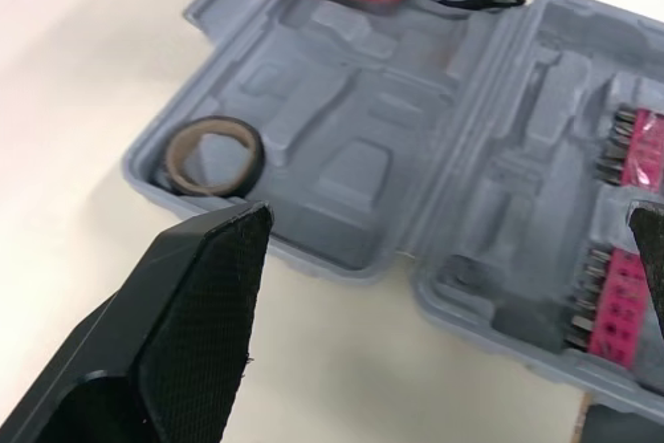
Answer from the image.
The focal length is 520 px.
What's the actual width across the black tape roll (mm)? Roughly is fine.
around 43 mm

